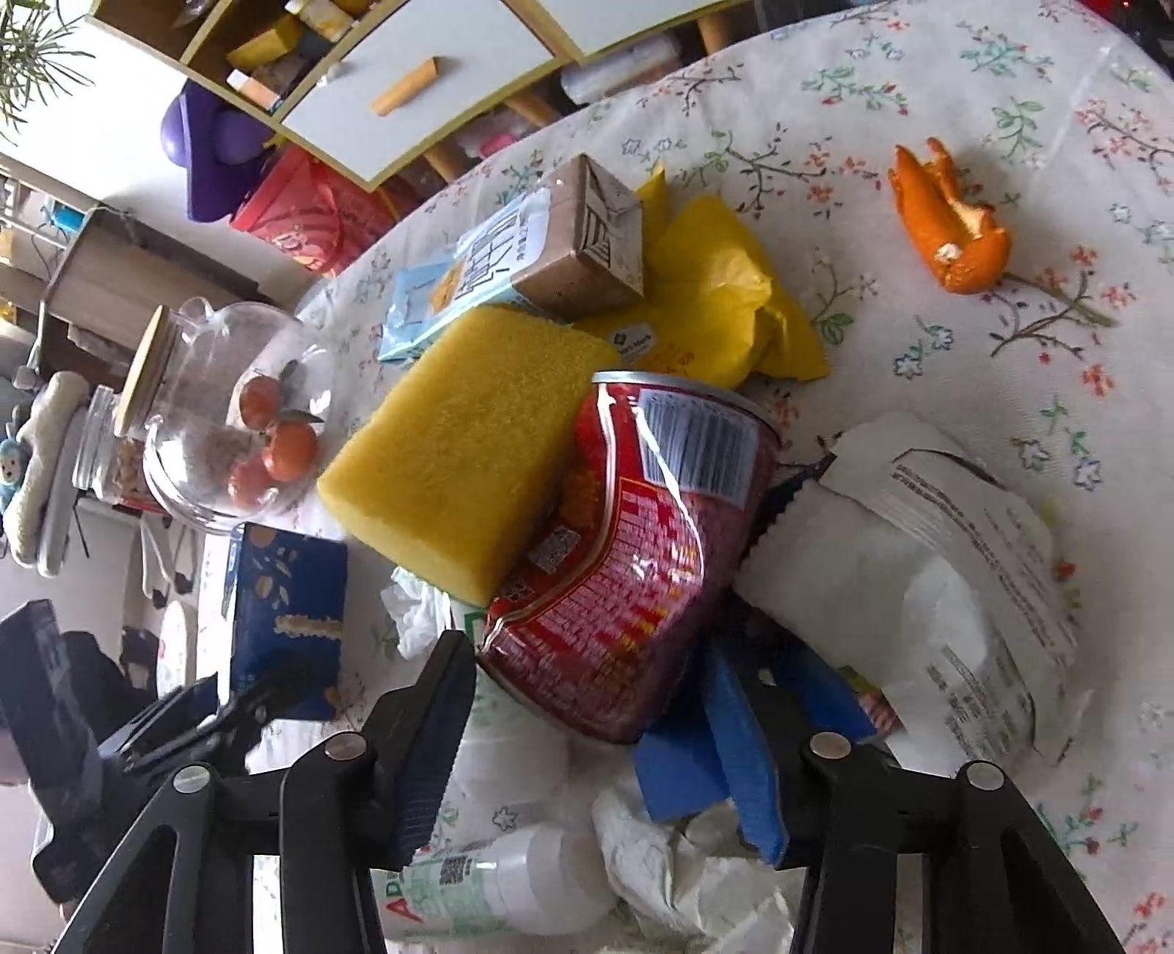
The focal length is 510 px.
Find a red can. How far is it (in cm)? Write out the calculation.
Position in the image: (593, 624)
Edge pixels: (554, 717), (704, 385)
Size in the image = sqrt((704 - 554)^2 + (717 - 385)^2) = 364 px
True size ≈ 8.5 cm
Distance from the camera = focal length * true size / size in the image = 510 * 8.5 / 364 = 11.9 cm
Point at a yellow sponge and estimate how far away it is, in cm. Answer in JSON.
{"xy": [446, 481], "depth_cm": 13.8}
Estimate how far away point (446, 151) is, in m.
0.654
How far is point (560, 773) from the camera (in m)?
0.155
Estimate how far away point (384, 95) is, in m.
0.501
